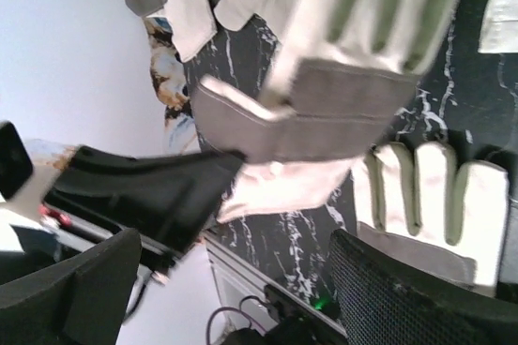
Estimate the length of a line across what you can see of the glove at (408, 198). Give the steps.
Actual size: about 13.5 cm
Endpoints: (352, 176), (503, 235)
Apparent size = sqrt((503 - 352)^2 + (235 - 176)^2) = 162 px
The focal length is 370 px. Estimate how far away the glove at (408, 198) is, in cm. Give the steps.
Distance = focal length * actual size / apparent size = 370 * 13.5 / 162 = 30.8 cm
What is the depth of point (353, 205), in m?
0.399
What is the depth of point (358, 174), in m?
0.362
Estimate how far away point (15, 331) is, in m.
0.066
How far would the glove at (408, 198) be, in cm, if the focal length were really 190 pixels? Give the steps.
Distance = focal length * actual size / apparent size = 190 * 13.5 / 162 = 15.8 cm
